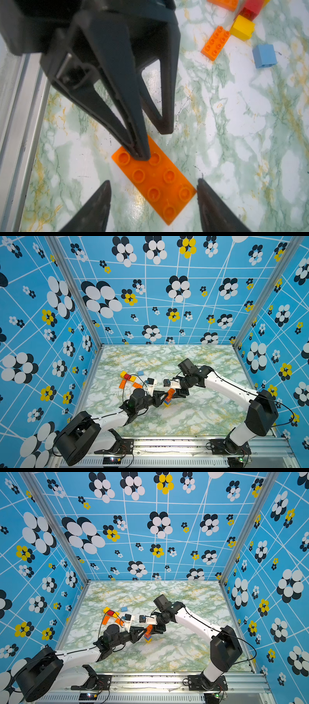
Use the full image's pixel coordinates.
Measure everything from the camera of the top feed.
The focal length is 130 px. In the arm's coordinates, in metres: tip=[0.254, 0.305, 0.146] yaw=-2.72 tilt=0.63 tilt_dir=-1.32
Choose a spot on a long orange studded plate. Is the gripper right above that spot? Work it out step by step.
Long orange studded plate: pixel (168, 176)
Going straight down, the gripper lands at: (157, 188)
Offset right in the picture ≈ 0.008 m
Offset up in the picture ≈ 0.008 m
Picture right, in the arm's axes = (cos(yaw), sin(yaw)) = (cos(-2.72), sin(-2.72)) = (-0.912, -0.409)
Picture up, in the arm's axes = (-sin(yaw), cos(yaw)) = (0.409, -0.912)
Move = offset right × picture right + offset up × picture up = 0.008 × (-0.912, -0.409) + 0.008 × (0.409, -0.912) = (-0.004, -0.011) m
Target = tip + move = (0.254, 0.305) + (-0.004, -0.011) = (0.250, 0.294) m
Distance to move = √((-0.004)² + (-0.011)²) = 0.012 m
Lined up (within 0.02 m)? 0.012 < 0.02, so yes
